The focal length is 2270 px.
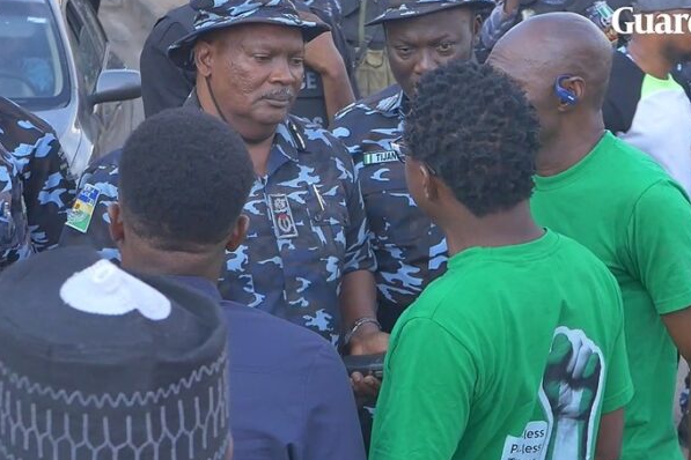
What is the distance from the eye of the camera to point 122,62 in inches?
578

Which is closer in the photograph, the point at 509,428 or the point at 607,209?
the point at 509,428

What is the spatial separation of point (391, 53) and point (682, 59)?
1.78 metres

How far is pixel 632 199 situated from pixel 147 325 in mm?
2481

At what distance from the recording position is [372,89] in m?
12.2

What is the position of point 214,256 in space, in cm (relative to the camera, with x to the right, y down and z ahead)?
(-21, 4, 363)

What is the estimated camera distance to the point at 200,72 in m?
5.84

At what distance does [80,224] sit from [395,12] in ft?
6.00

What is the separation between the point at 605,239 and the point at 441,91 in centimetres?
91

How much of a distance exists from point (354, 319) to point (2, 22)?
6.11 meters

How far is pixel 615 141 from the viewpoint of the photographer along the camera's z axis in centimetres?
514

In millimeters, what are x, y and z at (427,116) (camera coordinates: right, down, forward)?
(150, -208, 4141)

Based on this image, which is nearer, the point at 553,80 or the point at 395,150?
the point at 553,80

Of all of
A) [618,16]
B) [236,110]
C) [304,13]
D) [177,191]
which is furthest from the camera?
[618,16]

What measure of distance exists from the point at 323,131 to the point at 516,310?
7.11ft

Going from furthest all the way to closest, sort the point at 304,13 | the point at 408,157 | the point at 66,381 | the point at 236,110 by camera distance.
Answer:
the point at 304,13 → the point at 236,110 → the point at 408,157 → the point at 66,381

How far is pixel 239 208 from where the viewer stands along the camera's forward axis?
11.9 ft

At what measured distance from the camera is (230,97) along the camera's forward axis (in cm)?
565

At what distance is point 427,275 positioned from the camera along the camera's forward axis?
20.8 ft

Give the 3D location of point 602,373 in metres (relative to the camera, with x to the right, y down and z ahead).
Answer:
(0.49, 0.27, 4.31)

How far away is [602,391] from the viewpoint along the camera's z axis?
439 cm

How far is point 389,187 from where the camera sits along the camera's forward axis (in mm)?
6313

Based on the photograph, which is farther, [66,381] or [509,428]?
[509,428]
